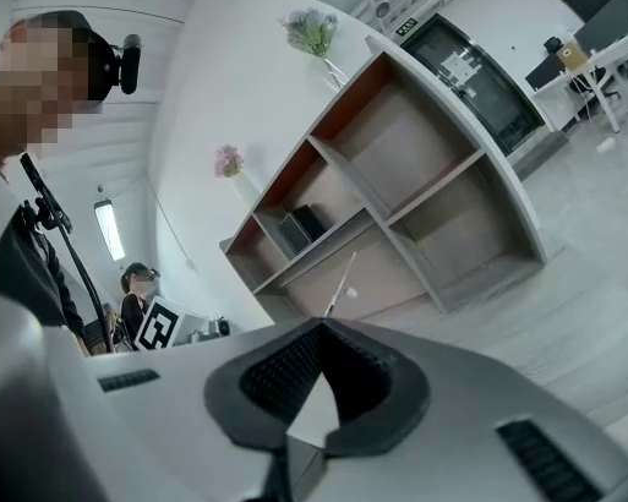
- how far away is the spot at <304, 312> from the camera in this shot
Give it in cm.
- The depth is 72.3 centimeters.
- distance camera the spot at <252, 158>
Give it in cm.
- Roughly 58.9 centimeters from the viewpoint.
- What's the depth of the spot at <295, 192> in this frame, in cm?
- The spot at <295, 192> sits about 52.8 centimeters away.
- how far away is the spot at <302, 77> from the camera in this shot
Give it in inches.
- The depth is 14.8 inches.
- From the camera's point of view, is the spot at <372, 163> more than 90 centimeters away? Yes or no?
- no
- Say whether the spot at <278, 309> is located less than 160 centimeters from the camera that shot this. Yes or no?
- yes
